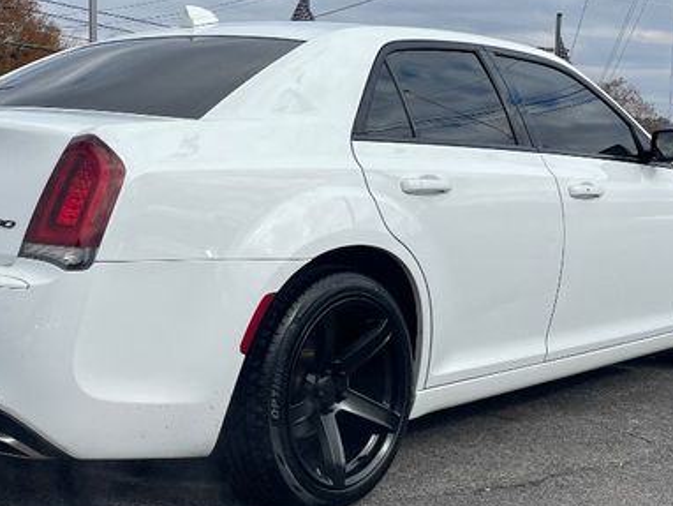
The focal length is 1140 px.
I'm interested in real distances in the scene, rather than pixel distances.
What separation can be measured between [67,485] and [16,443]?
77 cm

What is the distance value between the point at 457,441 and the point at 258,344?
4.63ft

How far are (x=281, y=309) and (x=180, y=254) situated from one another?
423mm

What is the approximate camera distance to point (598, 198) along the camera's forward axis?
15.2ft

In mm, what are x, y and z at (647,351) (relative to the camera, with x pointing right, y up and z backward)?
(1371, -438, -5156)

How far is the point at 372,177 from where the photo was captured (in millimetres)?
3587

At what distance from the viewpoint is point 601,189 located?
4.67 meters

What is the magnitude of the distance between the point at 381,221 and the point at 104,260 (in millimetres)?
1013

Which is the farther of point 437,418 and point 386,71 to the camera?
point 437,418

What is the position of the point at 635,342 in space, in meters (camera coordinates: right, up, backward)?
(1.28, -0.39, -5.00)

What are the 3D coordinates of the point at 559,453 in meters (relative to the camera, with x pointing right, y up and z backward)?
(0.83, -0.75, -4.31)

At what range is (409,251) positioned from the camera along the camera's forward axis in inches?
144

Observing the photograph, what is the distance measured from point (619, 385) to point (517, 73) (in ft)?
5.94

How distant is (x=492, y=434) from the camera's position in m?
4.52

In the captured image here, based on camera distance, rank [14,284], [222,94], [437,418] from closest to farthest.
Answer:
[14,284]
[222,94]
[437,418]

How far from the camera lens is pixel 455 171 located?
12.8 ft

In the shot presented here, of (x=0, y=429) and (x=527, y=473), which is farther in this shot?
(x=527, y=473)

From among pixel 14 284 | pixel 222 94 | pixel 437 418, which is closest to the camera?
pixel 14 284

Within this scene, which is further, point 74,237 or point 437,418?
point 437,418

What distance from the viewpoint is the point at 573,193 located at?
4.47 metres

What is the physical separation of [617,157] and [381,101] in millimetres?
1510

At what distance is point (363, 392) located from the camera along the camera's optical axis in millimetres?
3667

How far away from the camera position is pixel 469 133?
4172 mm
